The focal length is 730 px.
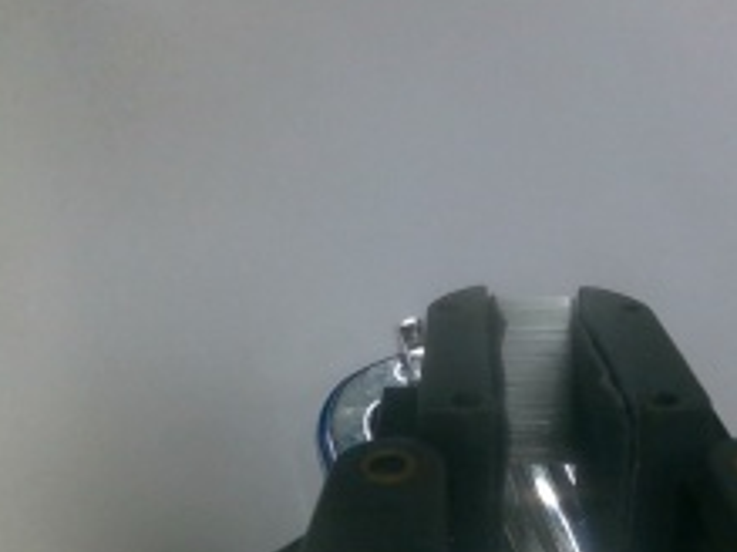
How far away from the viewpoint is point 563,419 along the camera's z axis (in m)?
0.10

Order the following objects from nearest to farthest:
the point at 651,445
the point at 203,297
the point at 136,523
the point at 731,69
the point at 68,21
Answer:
the point at 651,445, the point at 136,523, the point at 203,297, the point at 731,69, the point at 68,21

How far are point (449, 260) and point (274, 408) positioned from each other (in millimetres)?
58

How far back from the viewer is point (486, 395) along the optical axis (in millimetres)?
78

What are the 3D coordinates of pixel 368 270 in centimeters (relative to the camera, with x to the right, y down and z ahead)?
(0.1, -0.1, 19.2)

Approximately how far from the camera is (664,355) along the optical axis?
0.266 ft

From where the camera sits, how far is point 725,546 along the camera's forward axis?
0.196 ft

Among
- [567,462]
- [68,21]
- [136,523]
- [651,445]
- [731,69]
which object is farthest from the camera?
[68,21]

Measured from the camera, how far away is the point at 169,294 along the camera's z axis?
193 mm

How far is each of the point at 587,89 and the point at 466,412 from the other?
166mm

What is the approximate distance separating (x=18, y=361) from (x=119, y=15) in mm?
117

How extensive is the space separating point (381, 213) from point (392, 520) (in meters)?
0.14

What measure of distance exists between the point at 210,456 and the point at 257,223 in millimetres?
63

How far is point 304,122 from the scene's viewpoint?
0.711 feet

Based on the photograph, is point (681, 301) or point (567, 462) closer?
point (567, 462)

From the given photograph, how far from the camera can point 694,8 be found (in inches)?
9.00

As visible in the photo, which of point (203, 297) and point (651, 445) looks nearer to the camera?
point (651, 445)

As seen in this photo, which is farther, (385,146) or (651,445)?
(385,146)

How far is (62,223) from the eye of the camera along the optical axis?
0.21 m

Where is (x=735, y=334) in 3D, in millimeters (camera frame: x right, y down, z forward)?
(92, 15, 173)

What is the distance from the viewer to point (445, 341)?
0.09m

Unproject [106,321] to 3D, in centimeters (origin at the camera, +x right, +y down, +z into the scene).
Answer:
(-6.4, 1.2, 19.1)
